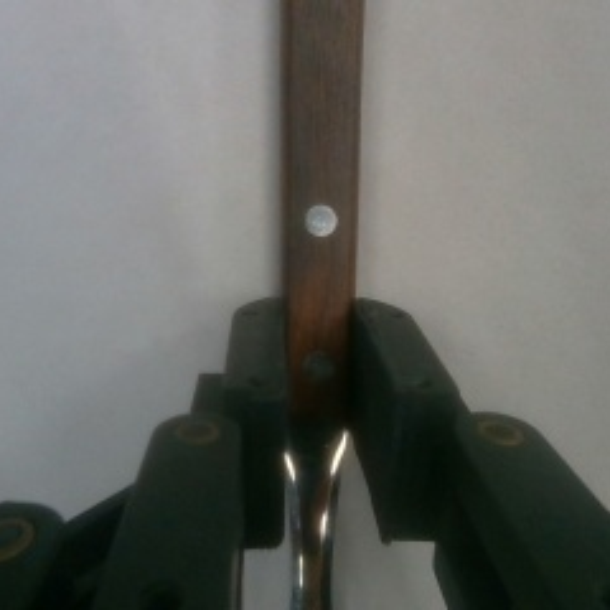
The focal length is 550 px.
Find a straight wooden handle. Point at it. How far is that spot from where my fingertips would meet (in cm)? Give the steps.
Where the fingertips would meet: at (312, 337), depth ≈ 11.2 cm
Straight wooden handle: at (334, 148), depth ≈ 8.9 cm
Forward = object depth − fingertip depth = 8.9 − 11.2 = -2.3 cm
Right of the fingertips ≈ 0.2 cm
Down from the fingertips ≈ -3.2 cm
Total distance = √(forward² + right² + down²) = √((-2.3)² + 0.2² + (-3.2)²) = 3.9 cm
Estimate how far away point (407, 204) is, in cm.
11.3
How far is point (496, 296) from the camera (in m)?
0.113
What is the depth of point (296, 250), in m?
0.089
